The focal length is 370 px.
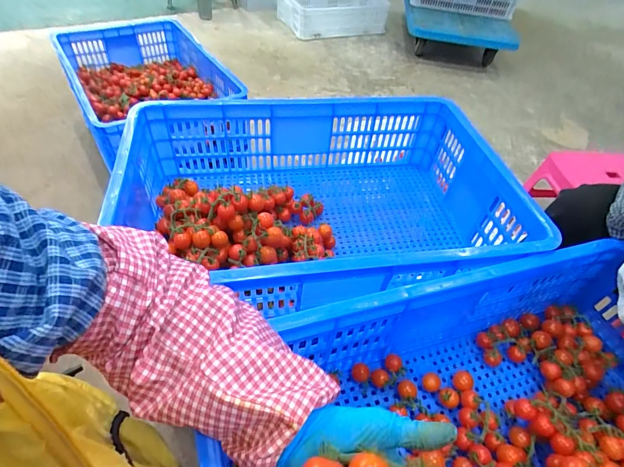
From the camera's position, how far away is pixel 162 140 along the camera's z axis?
70.9 cm

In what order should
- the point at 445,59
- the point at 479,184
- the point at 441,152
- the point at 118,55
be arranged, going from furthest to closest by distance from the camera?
the point at 445,59, the point at 118,55, the point at 441,152, the point at 479,184

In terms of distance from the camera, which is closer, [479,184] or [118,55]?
[479,184]

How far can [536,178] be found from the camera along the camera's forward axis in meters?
1.12

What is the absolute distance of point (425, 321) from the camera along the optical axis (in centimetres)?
48.8

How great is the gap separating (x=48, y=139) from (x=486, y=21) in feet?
7.70

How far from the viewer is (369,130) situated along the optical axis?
76.9cm

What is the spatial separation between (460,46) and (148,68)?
1621 mm

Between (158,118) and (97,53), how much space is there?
2.765 feet

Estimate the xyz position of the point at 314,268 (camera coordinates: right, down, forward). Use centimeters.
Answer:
(0.3, 4.2, 44.7)

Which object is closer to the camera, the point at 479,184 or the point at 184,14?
the point at 479,184

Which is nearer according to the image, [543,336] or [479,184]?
[543,336]

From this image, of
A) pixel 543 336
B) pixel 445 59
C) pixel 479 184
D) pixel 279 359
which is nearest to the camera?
pixel 279 359

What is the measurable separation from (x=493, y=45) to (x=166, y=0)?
6.416 feet

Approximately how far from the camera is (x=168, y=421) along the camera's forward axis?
271 millimetres

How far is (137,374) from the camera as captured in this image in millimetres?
279

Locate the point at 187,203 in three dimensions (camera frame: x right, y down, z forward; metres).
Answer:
(-0.200, -0.048, 0.599)

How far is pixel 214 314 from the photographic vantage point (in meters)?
0.30

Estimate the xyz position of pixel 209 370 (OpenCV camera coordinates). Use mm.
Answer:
(-73, 98, 266)

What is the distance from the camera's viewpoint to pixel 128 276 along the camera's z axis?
10.55 inches

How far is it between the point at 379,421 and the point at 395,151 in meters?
0.66

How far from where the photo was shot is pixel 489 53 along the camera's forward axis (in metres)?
2.07

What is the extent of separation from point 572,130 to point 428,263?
1768 millimetres
